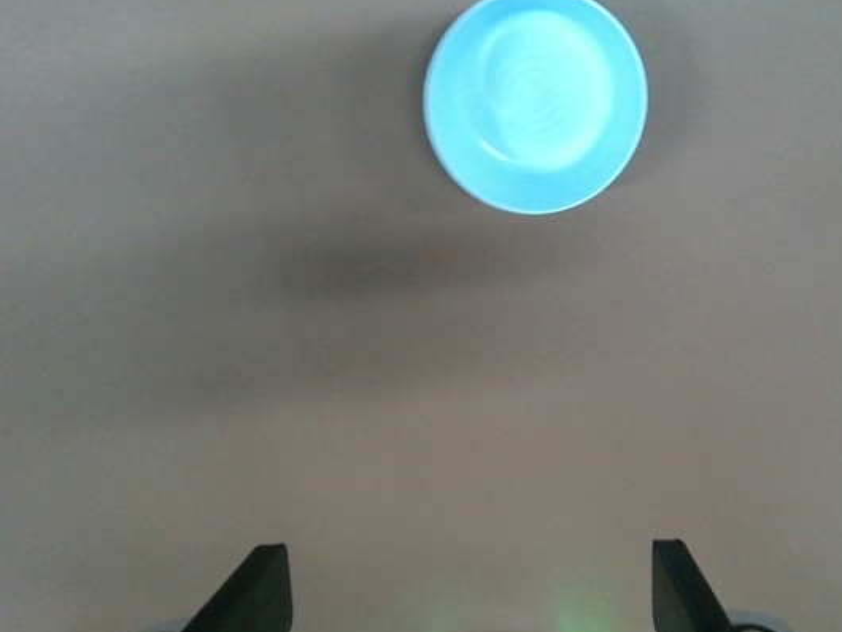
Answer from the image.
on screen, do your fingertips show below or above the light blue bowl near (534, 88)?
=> below
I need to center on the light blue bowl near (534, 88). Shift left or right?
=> right
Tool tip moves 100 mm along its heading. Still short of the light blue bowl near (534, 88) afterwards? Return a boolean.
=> true
